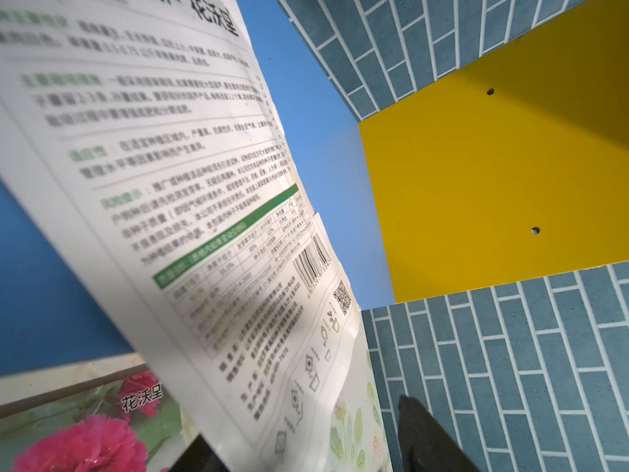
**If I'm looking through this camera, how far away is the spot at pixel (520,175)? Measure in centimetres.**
The camera is 23.1 cm from the spot at pixel (520,175).

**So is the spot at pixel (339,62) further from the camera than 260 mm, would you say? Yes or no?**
Yes

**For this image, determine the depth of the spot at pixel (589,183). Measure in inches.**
Depth: 8.2 in.

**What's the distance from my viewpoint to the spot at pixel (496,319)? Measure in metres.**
It's roughly 0.489 m from the lens.

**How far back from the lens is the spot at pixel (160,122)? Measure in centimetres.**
Roughly 7.8 cm from the viewpoint.

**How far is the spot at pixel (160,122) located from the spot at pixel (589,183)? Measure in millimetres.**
They're about 293 mm apart.

